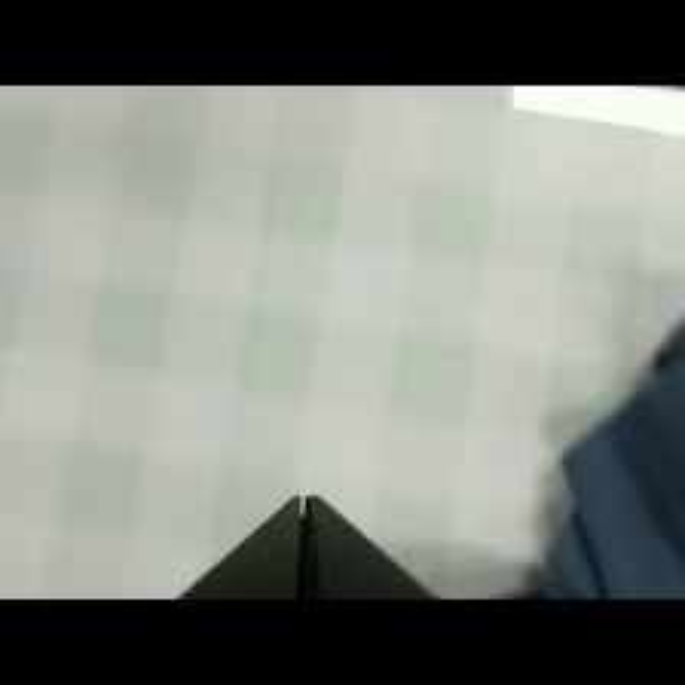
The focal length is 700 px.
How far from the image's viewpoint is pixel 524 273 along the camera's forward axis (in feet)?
1.18

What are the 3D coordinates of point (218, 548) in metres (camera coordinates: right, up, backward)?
(-0.040, -0.085, -0.354)

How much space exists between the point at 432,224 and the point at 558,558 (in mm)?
179

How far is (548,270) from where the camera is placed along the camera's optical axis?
0.36m

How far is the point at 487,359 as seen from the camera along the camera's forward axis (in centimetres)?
35.7

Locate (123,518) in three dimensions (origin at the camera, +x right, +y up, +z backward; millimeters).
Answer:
(-88, -70, -356)

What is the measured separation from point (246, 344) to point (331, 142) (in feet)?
0.38

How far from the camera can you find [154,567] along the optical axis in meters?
0.35

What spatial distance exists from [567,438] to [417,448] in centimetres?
7.5

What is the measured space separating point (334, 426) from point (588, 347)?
0.14 m

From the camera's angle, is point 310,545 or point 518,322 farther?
point 518,322

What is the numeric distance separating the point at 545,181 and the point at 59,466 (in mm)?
291

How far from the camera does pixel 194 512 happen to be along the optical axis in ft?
1.17

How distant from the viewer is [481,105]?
0.37 meters

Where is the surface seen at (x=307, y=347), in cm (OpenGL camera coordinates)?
(0.5, 1.7, -36.0)

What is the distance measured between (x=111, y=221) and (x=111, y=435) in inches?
4.39

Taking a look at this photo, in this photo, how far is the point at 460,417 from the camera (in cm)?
35.6

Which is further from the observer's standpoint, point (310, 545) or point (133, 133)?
point (133, 133)

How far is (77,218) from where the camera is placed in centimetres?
36.7

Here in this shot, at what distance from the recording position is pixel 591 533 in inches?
13.44
